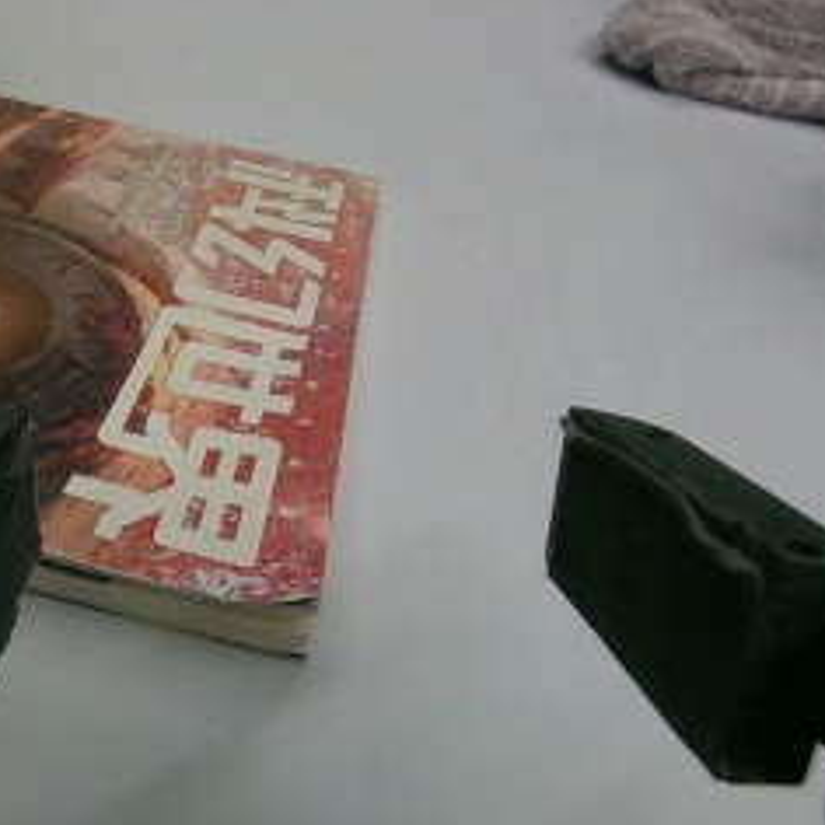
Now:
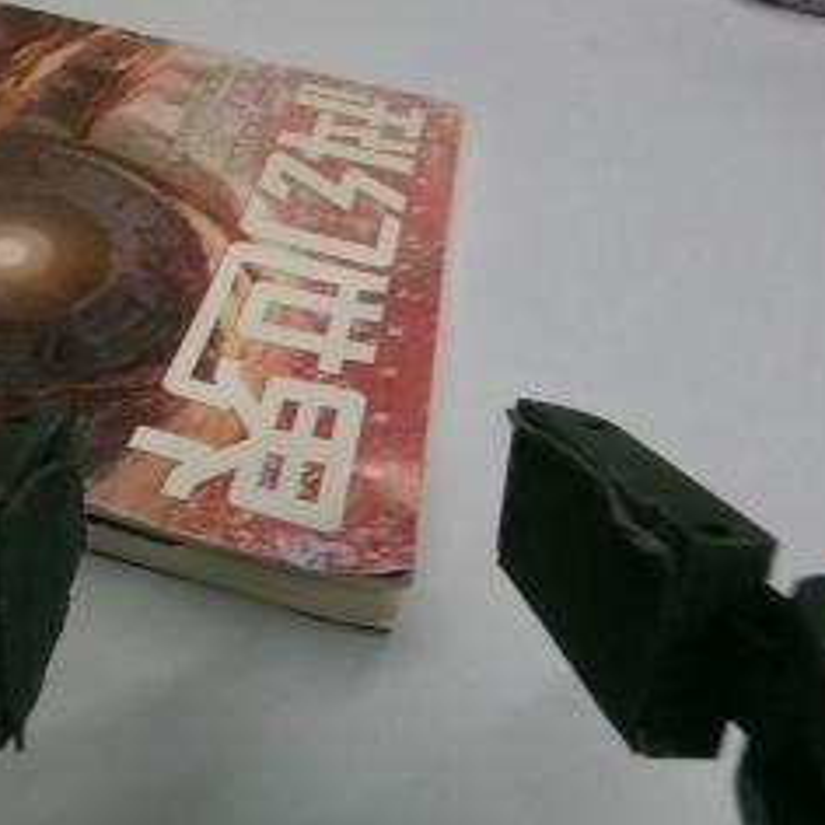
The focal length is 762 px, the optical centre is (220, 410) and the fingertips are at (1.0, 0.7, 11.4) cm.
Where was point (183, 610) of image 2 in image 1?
[112, 642]
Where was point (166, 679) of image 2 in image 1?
[94, 707]
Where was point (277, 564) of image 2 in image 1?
[197, 596]
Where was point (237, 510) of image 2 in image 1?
[161, 548]
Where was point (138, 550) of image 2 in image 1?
[68, 587]
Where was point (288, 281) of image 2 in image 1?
[214, 341]
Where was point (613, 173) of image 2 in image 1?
[516, 239]
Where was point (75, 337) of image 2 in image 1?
[16, 394]
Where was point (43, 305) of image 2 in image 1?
out of view
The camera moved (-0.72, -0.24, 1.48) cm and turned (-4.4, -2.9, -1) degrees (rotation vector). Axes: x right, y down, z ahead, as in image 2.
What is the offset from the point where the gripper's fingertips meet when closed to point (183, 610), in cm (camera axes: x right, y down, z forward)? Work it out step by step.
Match in image 1: (112, 642)
Lens distortion: small
With the camera's turn undone = (112, 642) rotated by (4.4, 2.9, 1) degrees = (149, 577)
Shift in x = 149 - 183 = -34 px
Pixels from centre = 149 - 220 = -71 px
Depth = (focal length × move right - pixels from centre × move ahead) / shift = (762 × (-0.72) - (-71) × 1.48) / (-34) = (-548.64 - (-105.08)) / (-34) = -443.56 / (-34) = 13.0 cm
Right of the camera = (x - centre x) × depth / focal length = (183 - 220) × 13.0 / 762 = -0.6 cm
Down from the camera = (y - centre y) × depth / focal length = (610 - 410) × 13.0 / 762 = 3.4 cm
Offset = (right, down, depth) - fingertips = (-0.6, 3.4, 13.0) - (1.0, 0.7, 11.4) = (-1.6, 2.7, 1.6) cm
Would the fingertips close on that exact spot? no
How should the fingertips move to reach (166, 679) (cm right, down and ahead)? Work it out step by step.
Match in image 1: (94, 707)
Lens distortion: small
With the camera's turn undone = (94, 707) rotated by (4.4, 2.9, 1) degrees = (132, 638)
Shift in y = 638 - 679 = -41 px
Pixels from centre = 638 - 410 = 228 px
Depth = (focal length × move down - pixels from centre × move ahead) / shift = (762 × (-0.24) - 228 × 1.48) / (-41) = (-182.88 - 337.44) / (-41) = -520.32 / (-41) = 12.7 cm
Right of the camera = (x - centre x) × depth / focal length = (166 - 220) × 12.7 / 762 = -0.9 cm
Down from the camera = (y - centre y) × depth / focal length = (679 - 410) × 12.7 / 762 = 4.5 cm
Offset = (right, down, depth) - fingertips = (-0.9, 4.5, 12.7) - (1.0, 0.7, 11.4) = (-1.9, 3.8, 1.3) cm
Would the fingertips close on that exact spot? no
